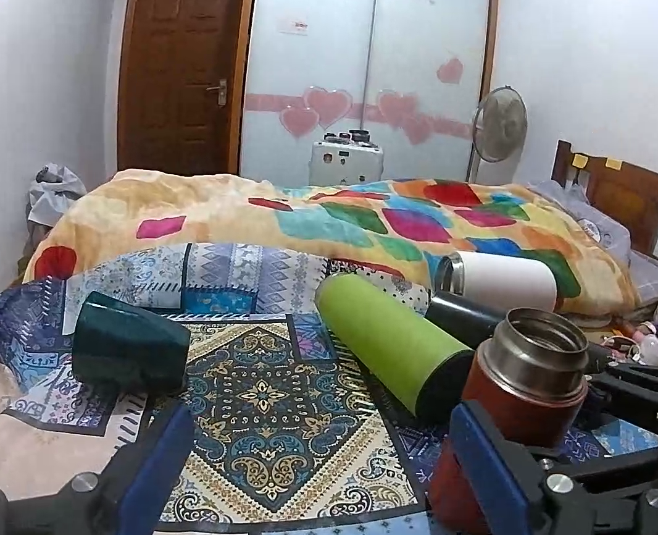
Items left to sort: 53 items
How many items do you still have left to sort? 53 items.
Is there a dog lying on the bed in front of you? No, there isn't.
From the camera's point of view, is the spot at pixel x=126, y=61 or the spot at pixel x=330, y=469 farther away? The spot at pixel x=126, y=61, it's more distant.
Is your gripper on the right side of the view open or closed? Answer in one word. Open
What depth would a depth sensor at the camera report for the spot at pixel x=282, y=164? About 212 cm from the camera.
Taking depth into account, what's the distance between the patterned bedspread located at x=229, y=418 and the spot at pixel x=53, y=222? Around 159 cm, point to point.
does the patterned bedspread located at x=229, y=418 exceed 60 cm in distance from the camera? No.
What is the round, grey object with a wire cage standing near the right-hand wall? An electric fan.
